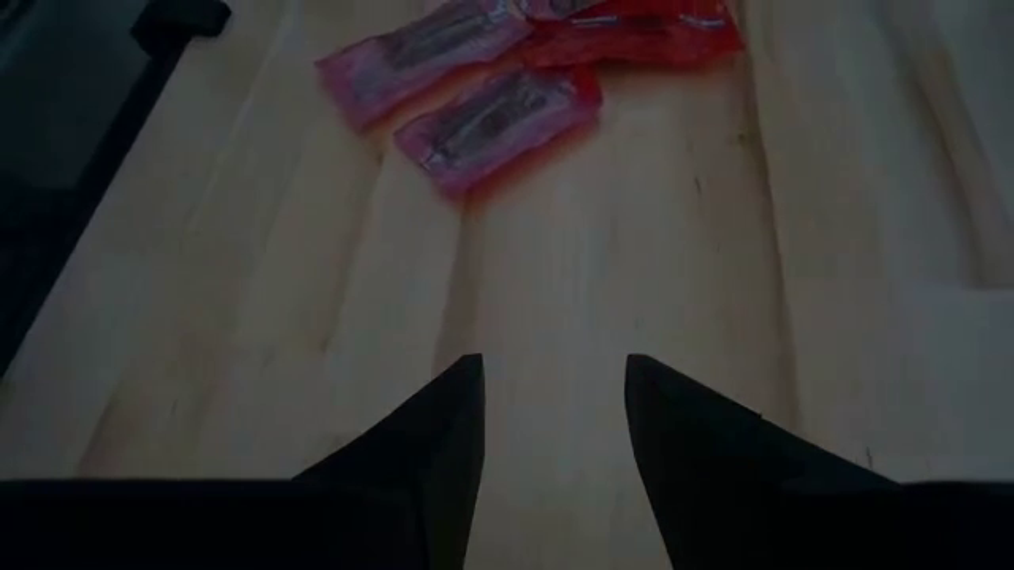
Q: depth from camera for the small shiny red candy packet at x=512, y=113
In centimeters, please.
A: Approximately 25.5 cm
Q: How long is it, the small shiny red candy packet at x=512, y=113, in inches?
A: Approximately 3.9 in
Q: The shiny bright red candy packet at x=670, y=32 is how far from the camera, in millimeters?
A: Approximately 269 mm
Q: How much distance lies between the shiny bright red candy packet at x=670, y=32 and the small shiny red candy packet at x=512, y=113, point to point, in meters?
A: Approximately 0.097 m
